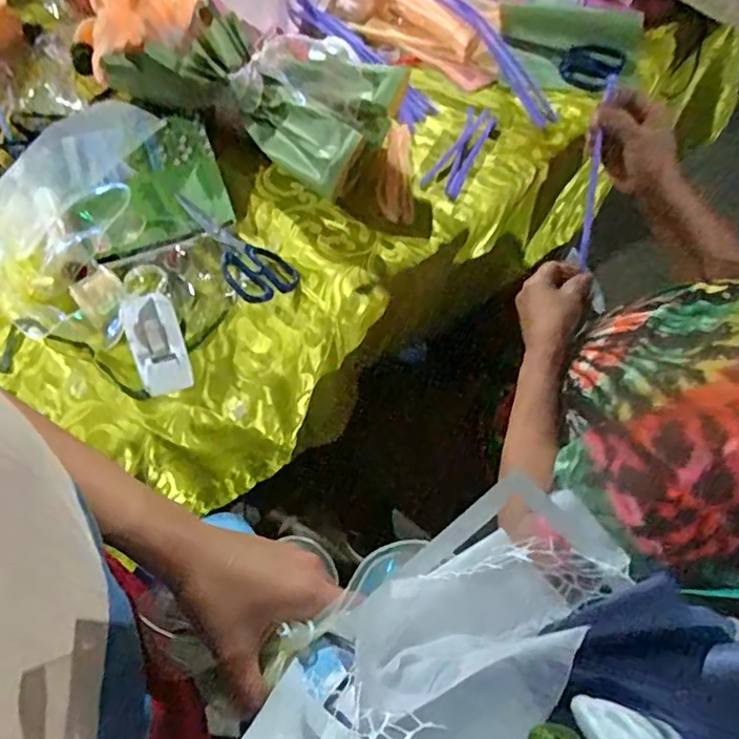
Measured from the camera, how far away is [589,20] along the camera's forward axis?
3.062 feet

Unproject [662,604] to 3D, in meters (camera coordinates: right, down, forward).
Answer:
(0.122, 0.100, 0.264)

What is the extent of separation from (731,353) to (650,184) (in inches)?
10.89

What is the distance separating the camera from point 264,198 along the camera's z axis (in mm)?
743

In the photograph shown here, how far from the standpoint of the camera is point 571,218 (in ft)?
3.74

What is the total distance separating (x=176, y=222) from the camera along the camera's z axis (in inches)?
27.53

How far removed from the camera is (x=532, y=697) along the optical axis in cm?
26.4

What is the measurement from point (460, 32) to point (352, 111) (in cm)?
27.3

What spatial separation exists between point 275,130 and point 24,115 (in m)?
0.32

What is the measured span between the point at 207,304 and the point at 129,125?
25.8 cm

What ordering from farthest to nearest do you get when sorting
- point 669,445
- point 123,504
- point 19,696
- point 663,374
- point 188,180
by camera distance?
point 188,180 > point 663,374 > point 669,445 > point 123,504 > point 19,696

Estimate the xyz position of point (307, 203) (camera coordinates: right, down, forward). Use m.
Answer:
(-0.078, -0.191, 0.752)

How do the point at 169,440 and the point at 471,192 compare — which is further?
the point at 471,192

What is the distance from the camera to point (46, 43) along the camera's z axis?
2.795 ft

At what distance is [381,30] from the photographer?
2.977 ft

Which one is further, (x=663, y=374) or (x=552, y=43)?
(x=552, y=43)

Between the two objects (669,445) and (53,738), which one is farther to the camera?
(669,445)

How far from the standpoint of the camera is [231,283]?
650mm

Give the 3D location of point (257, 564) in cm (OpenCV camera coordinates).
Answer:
(-6.5, 11.3, 34.1)

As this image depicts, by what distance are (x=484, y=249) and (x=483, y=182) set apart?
0.258 ft

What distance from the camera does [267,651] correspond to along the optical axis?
0.33 m

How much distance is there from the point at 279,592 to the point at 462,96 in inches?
29.52

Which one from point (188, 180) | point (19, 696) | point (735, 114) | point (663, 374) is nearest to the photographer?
point (19, 696)
